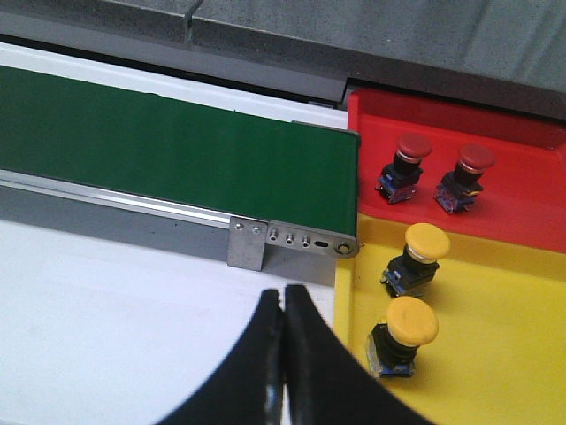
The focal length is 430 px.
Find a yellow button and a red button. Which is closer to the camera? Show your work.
Yellow button: pixel (411, 320), depth ≈ 31.2 cm
Red button: pixel (413, 145), depth ≈ 45.9 cm
Depths: 31.2 < 45.9
Closer: yellow button
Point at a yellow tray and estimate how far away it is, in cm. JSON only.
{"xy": [492, 367], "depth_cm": 37.5}
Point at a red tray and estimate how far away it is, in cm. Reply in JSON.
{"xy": [519, 208], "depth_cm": 52.6}
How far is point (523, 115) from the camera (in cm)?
60.4
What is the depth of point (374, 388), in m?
0.069
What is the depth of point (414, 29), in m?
0.639
